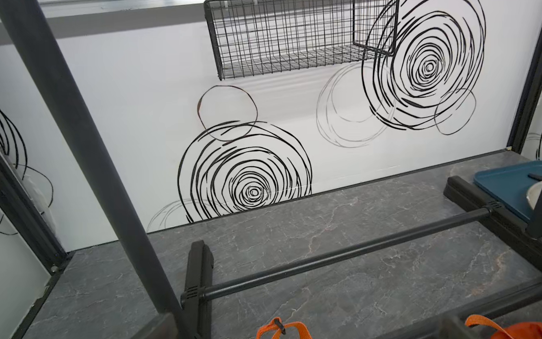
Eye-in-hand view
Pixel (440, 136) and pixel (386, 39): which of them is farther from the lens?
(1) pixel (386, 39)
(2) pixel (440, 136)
(2)
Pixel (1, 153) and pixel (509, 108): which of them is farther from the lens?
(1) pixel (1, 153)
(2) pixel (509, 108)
(2)
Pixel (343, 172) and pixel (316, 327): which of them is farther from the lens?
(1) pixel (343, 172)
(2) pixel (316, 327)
(1)
